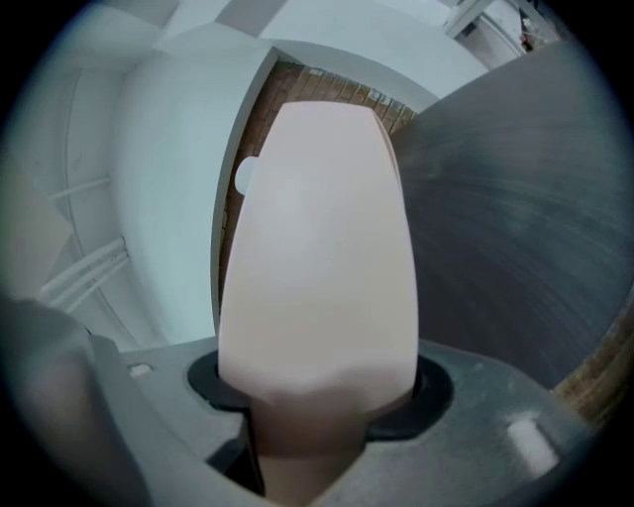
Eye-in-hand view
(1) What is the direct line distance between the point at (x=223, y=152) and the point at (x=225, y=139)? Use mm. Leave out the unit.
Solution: 64
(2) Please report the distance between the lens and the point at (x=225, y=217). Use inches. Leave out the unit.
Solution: 34.2
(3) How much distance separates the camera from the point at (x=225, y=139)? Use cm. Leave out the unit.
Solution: 54.8
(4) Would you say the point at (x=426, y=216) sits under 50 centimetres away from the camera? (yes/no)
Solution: Yes.
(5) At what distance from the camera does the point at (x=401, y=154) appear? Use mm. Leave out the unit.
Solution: 367
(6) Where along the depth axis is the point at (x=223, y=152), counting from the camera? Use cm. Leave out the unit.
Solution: 57.7
